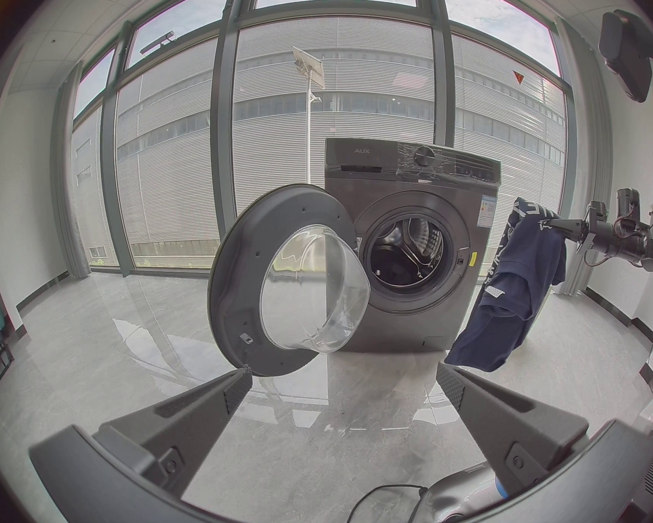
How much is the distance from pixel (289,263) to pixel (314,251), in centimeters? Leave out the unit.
7.1
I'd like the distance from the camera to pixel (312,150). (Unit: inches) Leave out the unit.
48.8
